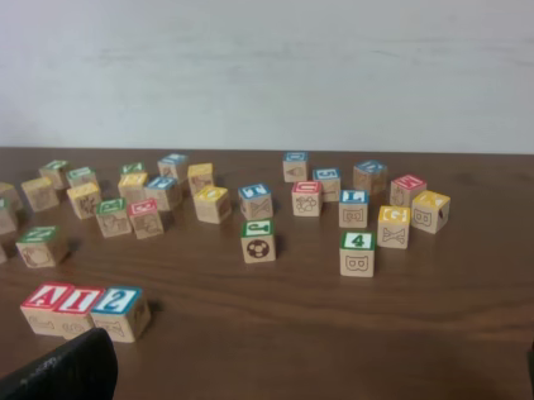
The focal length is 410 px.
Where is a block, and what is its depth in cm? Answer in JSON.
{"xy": [120, 312], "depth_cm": 30.3}
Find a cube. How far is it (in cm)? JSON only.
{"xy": [429, 203], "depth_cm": 42.0}
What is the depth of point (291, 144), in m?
0.633
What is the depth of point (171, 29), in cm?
57.0
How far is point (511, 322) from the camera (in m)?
0.321
